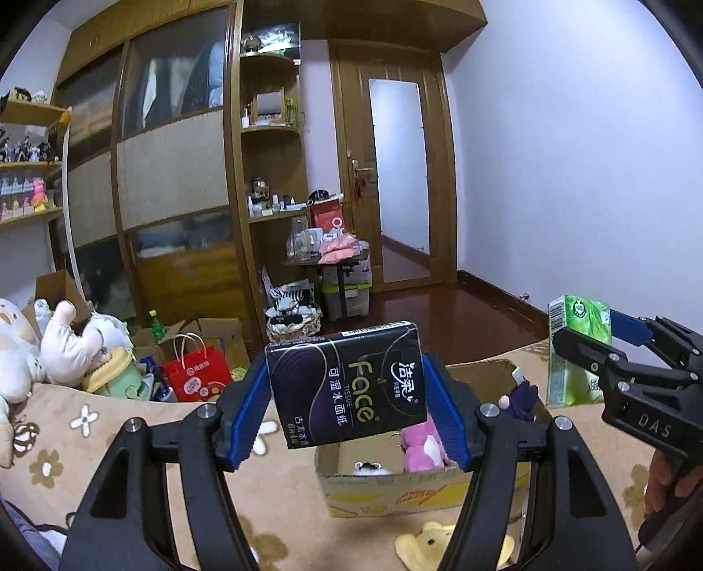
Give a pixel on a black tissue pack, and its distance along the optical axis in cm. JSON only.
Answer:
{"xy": [347, 387], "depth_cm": 10.0}

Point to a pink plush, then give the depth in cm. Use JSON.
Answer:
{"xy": [422, 448], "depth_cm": 26.3}

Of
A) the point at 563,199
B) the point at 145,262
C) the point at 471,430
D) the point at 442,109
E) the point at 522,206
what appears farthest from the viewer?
the point at 442,109

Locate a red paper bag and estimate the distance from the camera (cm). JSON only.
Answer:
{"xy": [198, 378], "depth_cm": 81.8}

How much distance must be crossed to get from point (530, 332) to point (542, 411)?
1446 mm

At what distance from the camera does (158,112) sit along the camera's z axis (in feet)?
2.977

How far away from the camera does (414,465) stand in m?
0.244

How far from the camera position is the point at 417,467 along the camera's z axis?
0.781 feet

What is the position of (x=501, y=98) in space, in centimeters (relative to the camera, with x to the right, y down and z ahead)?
(99.0, -121.3, 121.3)

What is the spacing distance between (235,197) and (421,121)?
1523mm

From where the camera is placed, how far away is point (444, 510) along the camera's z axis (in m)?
0.216

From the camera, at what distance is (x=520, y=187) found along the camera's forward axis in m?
1.324

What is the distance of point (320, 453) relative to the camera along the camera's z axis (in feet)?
0.735

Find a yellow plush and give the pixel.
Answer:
[433, 545]

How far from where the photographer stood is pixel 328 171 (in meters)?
1.731

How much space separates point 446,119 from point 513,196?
0.877 metres

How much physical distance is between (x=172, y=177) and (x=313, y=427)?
137.4 centimetres

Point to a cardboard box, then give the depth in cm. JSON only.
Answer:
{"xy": [396, 496], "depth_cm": 20.3}

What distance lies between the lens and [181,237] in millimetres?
1212

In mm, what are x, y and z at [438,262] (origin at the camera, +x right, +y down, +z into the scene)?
(742, -195, 2121)

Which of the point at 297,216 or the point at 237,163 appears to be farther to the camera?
the point at 297,216

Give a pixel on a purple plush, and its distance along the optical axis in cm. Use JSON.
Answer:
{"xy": [521, 398], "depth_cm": 22.2}

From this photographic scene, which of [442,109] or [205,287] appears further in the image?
[442,109]
